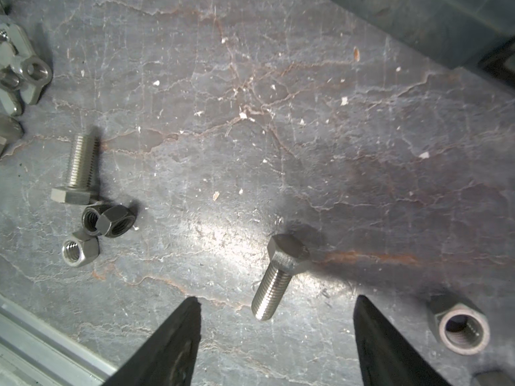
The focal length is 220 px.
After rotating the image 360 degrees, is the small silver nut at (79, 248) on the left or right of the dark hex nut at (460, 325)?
left
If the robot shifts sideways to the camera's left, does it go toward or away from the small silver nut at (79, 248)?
toward
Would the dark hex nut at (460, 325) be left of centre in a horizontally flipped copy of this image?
yes
